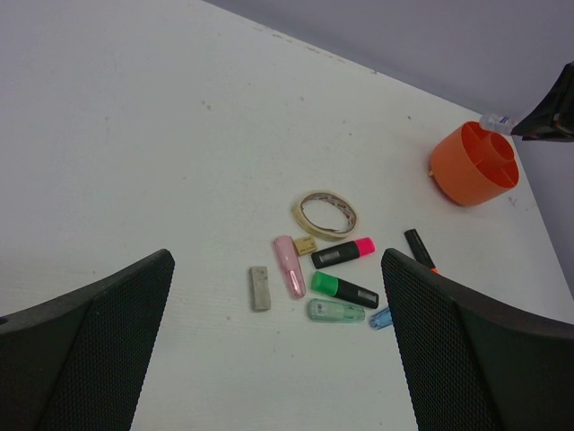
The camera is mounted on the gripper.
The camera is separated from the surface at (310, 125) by 60.6 cm.
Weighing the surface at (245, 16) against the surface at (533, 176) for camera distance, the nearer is the surface at (245, 16).
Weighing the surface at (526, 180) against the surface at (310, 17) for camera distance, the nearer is the surface at (310, 17).
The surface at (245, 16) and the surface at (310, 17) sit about 13.0 cm from each other.
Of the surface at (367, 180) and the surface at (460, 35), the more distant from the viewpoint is the surface at (460, 35).
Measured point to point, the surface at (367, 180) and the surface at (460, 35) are 41.7 cm apart.
